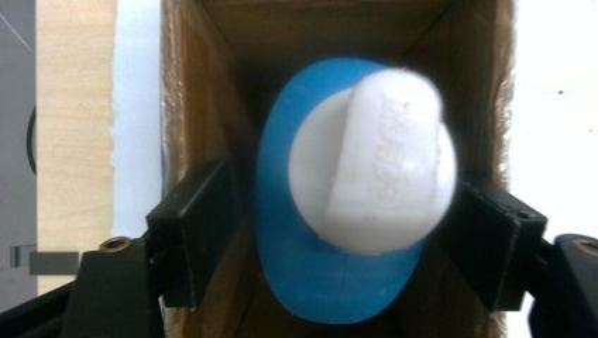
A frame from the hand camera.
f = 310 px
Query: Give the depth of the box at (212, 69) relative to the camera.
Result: It's about 0.118 meters away.
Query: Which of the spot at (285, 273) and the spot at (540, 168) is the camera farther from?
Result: The spot at (540, 168) is further away.
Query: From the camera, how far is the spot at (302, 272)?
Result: 0.098 meters or so.
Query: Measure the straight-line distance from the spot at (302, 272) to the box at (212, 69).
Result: Just about 0.082 meters.
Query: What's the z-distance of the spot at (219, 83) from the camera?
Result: That's 0.127 meters.
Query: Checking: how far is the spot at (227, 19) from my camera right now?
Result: Roughly 0.118 meters.
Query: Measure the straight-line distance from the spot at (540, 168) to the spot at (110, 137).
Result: 0.367 meters
